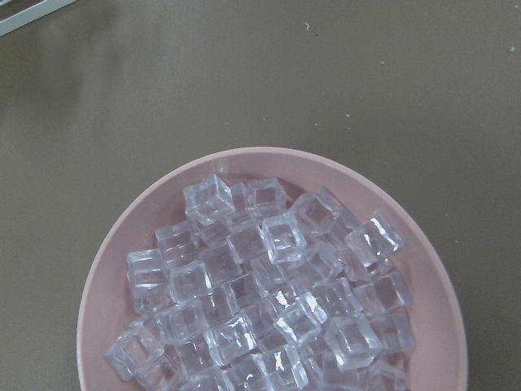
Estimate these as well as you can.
Input: Is the width of the ice near (350,337) above 0.05 metres? Reply YES or NO.
Output: NO
